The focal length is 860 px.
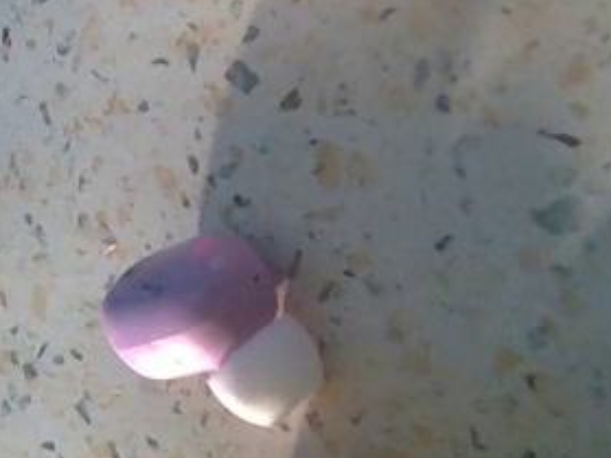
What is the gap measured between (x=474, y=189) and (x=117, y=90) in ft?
0.169

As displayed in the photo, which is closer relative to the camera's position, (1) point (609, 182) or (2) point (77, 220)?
(1) point (609, 182)

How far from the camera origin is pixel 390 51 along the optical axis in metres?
0.091

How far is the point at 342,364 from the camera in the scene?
97 millimetres

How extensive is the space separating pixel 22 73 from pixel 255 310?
0.057m

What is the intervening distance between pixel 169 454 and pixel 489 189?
0.056 meters

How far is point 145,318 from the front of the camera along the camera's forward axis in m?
0.094

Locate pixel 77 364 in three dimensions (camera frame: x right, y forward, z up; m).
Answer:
(-0.033, 0.122, -0.020)

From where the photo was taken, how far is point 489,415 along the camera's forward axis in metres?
0.088

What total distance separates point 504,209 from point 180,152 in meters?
0.042

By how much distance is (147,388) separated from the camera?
0.114m

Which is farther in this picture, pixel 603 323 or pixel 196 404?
pixel 196 404

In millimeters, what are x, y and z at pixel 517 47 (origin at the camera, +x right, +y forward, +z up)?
(20, 83, 17)

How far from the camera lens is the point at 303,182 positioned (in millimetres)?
98

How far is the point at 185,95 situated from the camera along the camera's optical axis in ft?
0.350

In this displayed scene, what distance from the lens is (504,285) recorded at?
3.38 inches

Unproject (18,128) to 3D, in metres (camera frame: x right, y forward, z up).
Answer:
(-0.043, 0.125, 0.015)

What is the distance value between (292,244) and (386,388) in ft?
0.064

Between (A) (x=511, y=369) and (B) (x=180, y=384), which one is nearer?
(A) (x=511, y=369)

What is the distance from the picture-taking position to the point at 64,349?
4.85 inches
